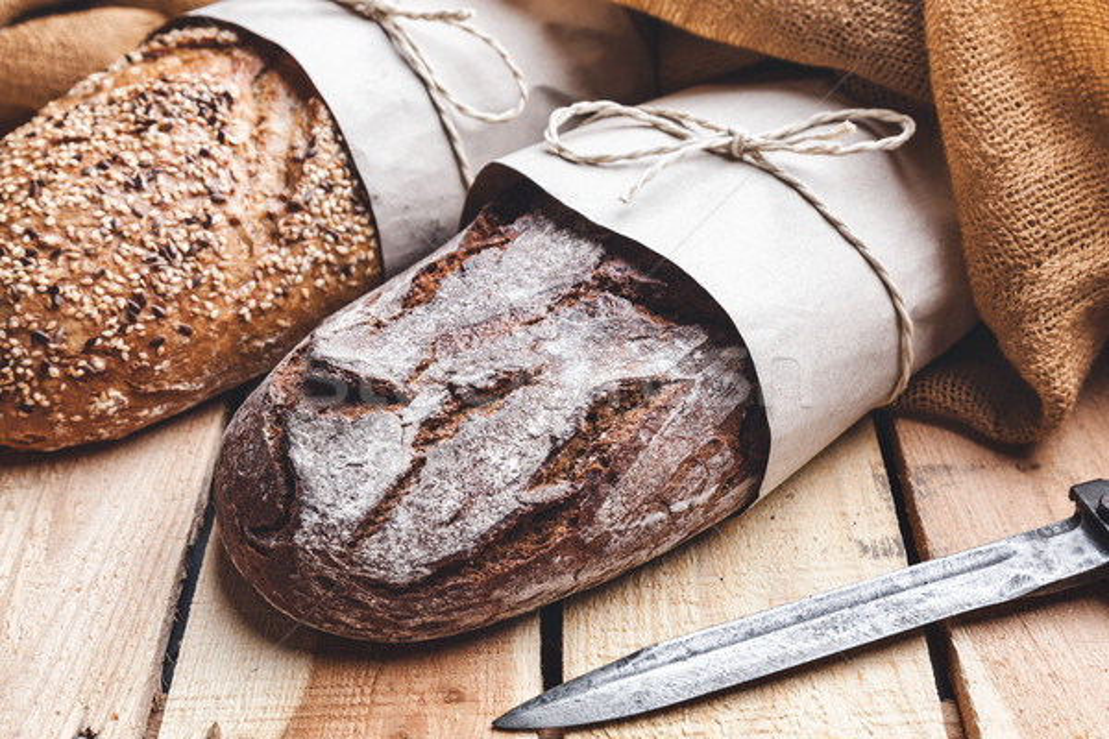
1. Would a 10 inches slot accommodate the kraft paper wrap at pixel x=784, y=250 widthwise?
yes
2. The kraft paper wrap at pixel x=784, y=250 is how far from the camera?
19.1 inches
